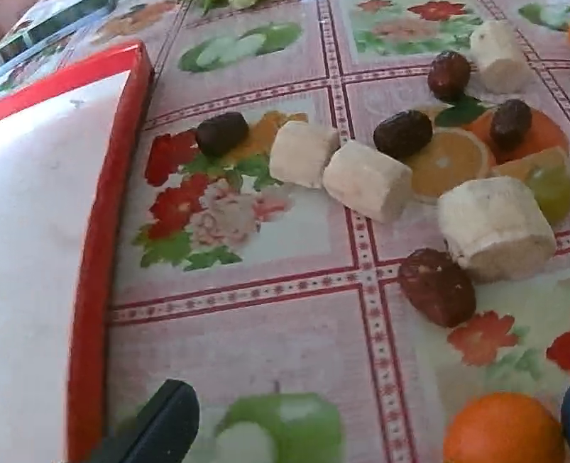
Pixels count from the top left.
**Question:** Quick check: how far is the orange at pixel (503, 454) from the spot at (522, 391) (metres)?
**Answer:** Roughly 0.039 m.

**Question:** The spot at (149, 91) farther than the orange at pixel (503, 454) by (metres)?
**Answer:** The spot at (149, 91) sits 0.180 m further back.

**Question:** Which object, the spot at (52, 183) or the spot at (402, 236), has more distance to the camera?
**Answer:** The spot at (52, 183) is deeper.

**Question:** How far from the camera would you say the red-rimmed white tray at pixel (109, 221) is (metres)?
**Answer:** It's about 0.183 m away.

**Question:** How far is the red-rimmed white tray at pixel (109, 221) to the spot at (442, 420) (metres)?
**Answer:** My estimate is 0.155 m.

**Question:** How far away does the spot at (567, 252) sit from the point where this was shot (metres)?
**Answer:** 0.143 m from the camera.

